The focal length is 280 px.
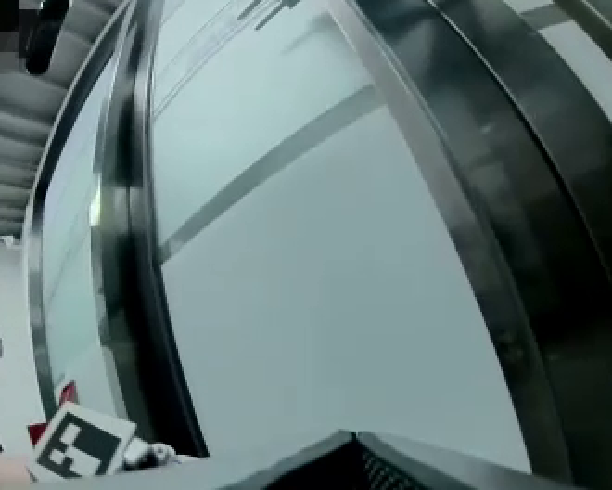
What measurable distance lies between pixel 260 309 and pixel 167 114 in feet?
2.04

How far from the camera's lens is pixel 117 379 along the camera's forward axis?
605mm

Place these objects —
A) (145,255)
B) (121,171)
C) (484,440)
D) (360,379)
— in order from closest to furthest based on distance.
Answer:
(484,440), (360,379), (145,255), (121,171)

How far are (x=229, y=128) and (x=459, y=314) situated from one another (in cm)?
51.4

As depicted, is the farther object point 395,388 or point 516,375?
point 395,388

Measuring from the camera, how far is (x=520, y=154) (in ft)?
0.84

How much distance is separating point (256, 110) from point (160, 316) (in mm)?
455

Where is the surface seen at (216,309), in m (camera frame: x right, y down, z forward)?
(-0.160, 0.108, 0.484)

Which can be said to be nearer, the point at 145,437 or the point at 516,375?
the point at 516,375

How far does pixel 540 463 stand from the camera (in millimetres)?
136

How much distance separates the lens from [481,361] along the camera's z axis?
238mm

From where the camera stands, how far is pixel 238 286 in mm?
457

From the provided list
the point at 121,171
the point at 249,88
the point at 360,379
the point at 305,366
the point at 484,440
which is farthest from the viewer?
the point at 121,171

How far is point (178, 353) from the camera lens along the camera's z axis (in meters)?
0.54

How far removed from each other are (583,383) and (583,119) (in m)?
0.29

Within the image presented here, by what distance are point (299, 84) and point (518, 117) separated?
1.109ft

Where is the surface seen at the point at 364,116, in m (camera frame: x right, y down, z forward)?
(0.074, -0.178, 0.370)

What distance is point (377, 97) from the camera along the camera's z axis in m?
0.36

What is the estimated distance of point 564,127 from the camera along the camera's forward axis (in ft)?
0.75

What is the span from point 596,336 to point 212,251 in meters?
0.57

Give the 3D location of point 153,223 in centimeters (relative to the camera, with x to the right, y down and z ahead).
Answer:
(-36.4, -5.8, 65.6)

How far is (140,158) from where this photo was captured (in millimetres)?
743

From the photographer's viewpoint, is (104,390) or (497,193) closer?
(497,193)
